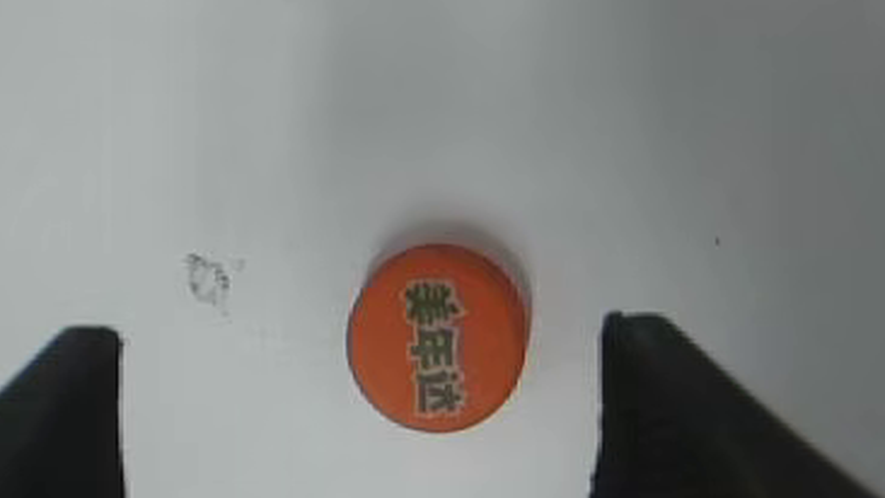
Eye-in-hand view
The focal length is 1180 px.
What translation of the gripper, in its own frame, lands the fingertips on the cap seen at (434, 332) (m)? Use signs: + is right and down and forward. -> [0.012, 0.026, 0.056]
